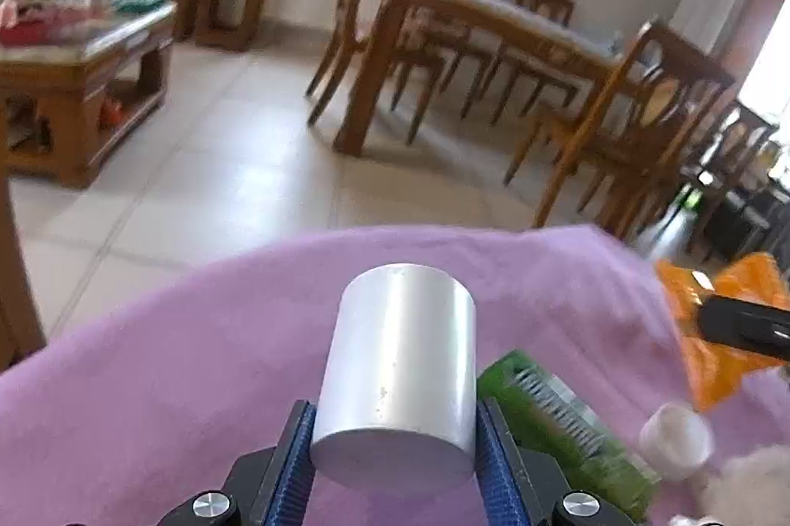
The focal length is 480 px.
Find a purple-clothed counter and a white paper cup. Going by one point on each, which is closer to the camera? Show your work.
Purple-clothed counter: at (78, 403), depth: about 13.8 cm
White paper cup: at (398, 384), depth: about 10.7 cm
Depths: 10.7 < 13.8
Closer: white paper cup
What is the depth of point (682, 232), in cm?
270.1
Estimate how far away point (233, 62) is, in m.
2.404
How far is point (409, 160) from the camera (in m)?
2.079
